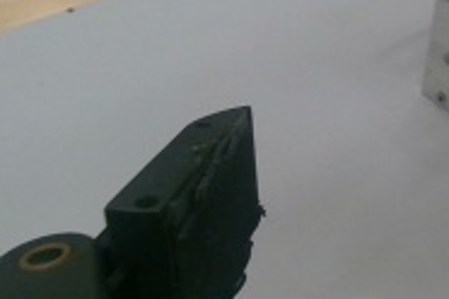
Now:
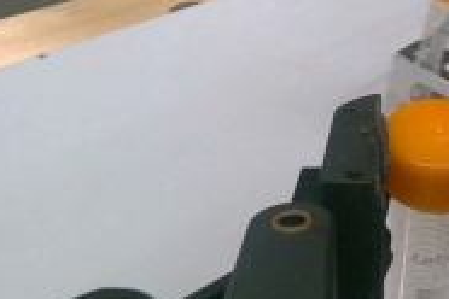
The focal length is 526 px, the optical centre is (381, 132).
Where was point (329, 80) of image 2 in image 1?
[370, 32]
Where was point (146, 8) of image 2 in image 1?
out of view
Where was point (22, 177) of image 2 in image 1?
[38, 134]
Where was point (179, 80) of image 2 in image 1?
[208, 33]
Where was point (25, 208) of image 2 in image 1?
[36, 167]
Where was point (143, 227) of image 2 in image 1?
hidden
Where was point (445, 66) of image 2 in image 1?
out of view
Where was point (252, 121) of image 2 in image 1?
[281, 77]
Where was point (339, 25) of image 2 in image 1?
out of view
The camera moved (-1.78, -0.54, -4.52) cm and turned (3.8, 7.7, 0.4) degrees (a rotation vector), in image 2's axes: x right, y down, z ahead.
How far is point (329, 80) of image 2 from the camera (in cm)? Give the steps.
Same point in image 1: (370, 32)
Lens distortion: small
With the camera's turn undone = (370, 32) rotated by (-3.8, -7.7, -0.4) degrees = (299, 67)
Parallax in x = 299 − 329 = -30 px
Pixels from centre = 299 − 381 = -82 px
Depth = (focal length × move right − pixels from centre × move ahead) / parallax = (526 × (-1.78) − (-82) × (-4.52)) / (-30) = (-936.28 − 370.64) / (-30) = -1306.92 / (-30) = 43.6 cm
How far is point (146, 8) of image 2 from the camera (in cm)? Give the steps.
Same point in image 1: out of view, so can't triangulate
Estimated depth ≈ 50.9 cm
